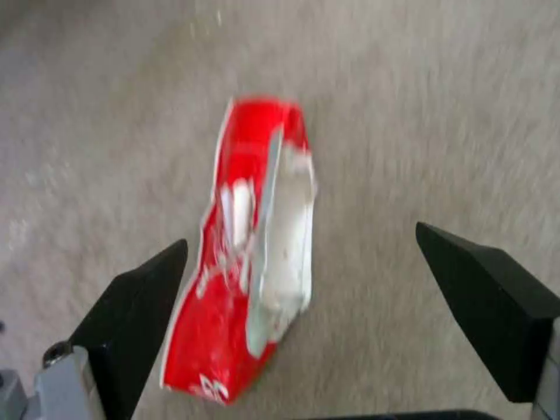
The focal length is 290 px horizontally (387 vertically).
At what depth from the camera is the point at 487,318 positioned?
0.087 meters

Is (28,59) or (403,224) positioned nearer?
(403,224)

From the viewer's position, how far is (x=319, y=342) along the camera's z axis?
198 millimetres

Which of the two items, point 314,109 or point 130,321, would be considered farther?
point 314,109

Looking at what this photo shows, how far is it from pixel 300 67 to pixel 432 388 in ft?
0.700

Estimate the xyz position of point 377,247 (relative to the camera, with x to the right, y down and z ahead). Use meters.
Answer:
(0.072, 0.022, 0.211)

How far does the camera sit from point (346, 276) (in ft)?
0.682

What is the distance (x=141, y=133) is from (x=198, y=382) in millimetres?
170

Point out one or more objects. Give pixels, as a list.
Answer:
- packet (251, 251)

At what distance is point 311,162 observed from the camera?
0.760 feet

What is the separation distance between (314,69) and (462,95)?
0.408 ft

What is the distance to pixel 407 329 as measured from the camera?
0.195m

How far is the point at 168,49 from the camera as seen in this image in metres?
0.281

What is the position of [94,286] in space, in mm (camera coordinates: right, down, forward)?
(-146, 47, 225)

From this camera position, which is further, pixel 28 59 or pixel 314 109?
pixel 28 59

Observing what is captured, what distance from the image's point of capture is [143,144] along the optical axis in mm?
255

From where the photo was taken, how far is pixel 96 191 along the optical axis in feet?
0.813

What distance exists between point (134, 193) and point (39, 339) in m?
0.107
